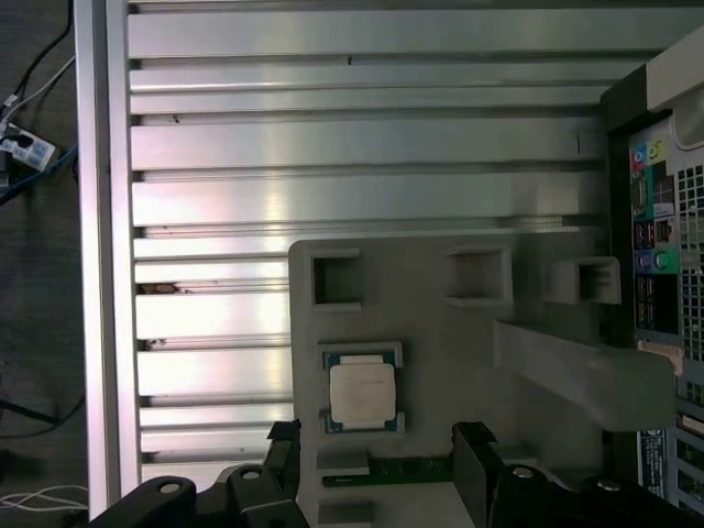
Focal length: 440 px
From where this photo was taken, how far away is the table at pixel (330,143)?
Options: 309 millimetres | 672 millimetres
309 millimetres
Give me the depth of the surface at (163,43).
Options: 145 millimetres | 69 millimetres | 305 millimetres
305 millimetres
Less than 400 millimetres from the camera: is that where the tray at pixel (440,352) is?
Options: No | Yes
Yes
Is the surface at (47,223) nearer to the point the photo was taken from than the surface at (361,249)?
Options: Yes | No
No
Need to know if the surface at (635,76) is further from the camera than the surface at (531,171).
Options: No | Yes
No
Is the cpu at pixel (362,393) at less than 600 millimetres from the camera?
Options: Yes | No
Yes
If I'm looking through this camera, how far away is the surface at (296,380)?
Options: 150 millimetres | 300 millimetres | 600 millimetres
300 millimetres
